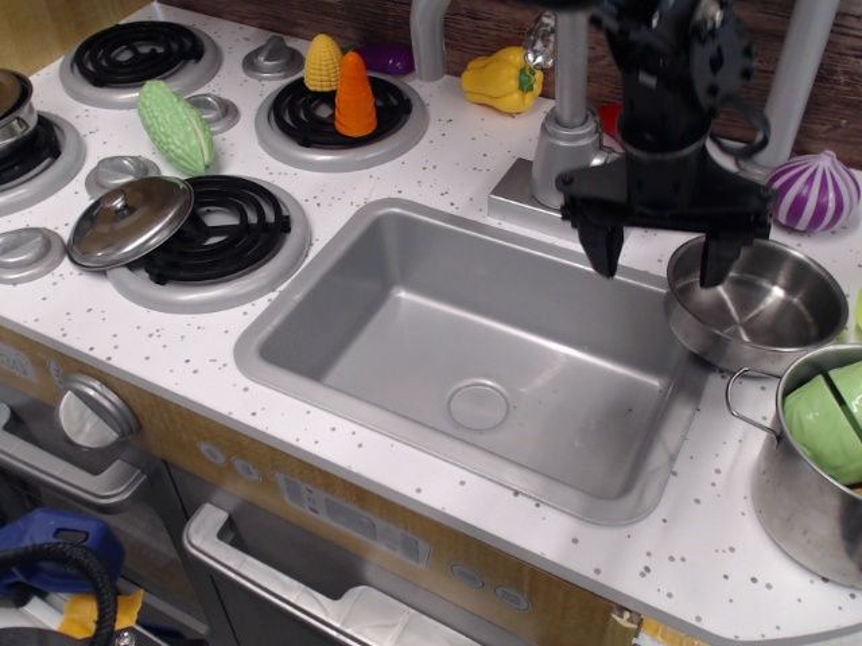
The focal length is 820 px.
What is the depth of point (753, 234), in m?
0.396
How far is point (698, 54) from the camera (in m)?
0.298
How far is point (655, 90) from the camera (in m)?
0.327
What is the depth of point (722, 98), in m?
0.334
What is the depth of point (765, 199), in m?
0.376
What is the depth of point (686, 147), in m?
0.346
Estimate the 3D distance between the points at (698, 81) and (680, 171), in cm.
6.0
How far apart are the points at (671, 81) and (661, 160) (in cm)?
3.8
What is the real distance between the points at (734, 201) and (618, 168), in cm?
5.8
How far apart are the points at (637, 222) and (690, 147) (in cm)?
7.4
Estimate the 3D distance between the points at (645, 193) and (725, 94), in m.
0.063
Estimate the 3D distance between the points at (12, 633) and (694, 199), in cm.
32.6
